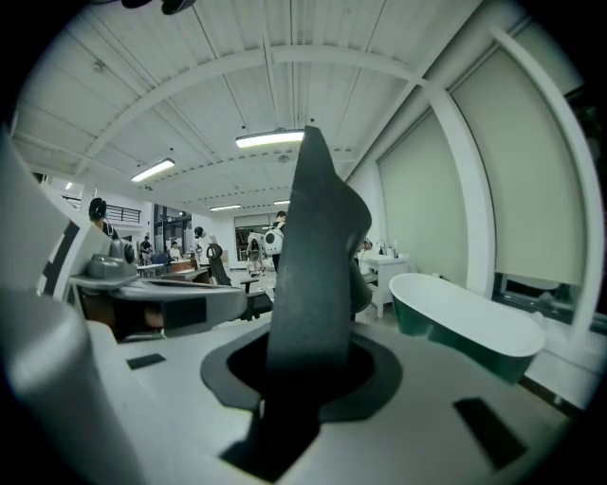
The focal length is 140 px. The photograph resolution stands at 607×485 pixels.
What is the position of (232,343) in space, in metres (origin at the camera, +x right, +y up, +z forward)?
(-0.038, -0.052, 0.062)

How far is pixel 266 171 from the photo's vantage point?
323.2 centimetres

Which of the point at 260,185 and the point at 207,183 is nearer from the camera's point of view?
the point at 207,183

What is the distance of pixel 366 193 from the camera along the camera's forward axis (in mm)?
2738

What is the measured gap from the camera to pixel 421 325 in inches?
28.64

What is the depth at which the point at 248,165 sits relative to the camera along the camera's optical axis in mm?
2527

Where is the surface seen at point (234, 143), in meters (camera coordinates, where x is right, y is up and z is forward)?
(-1.211, 1.758, 2.027)

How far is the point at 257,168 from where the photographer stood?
9.818 feet

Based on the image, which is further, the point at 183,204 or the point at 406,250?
the point at 183,204

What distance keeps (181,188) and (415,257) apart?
5.433 meters

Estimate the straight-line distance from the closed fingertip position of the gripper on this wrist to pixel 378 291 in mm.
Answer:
1923

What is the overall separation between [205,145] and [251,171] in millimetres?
1329

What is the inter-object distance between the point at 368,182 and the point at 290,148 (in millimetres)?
1659

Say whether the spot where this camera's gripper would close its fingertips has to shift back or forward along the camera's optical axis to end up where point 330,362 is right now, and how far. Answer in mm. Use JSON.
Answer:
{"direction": "back", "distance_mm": 48}

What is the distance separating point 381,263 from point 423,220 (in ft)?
2.690

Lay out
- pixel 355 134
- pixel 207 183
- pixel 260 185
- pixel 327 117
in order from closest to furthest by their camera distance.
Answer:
pixel 327 117 → pixel 355 134 → pixel 207 183 → pixel 260 185

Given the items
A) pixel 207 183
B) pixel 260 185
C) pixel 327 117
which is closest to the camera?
pixel 327 117

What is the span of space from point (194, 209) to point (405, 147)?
5.892 metres

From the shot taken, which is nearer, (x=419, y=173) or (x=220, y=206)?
(x=419, y=173)

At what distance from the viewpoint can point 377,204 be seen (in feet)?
7.865

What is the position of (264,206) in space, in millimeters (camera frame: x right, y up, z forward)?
(-1319, 1264, 4459)

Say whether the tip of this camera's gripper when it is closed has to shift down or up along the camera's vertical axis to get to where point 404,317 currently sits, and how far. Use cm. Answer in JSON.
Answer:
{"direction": "down", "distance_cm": 49.5}

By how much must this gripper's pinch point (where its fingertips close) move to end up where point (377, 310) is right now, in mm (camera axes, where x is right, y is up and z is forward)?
(1069, -911, 1770)

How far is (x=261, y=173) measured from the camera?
3285mm

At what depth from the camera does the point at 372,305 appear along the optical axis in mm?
2032

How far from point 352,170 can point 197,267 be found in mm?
3758

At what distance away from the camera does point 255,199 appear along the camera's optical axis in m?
4.419
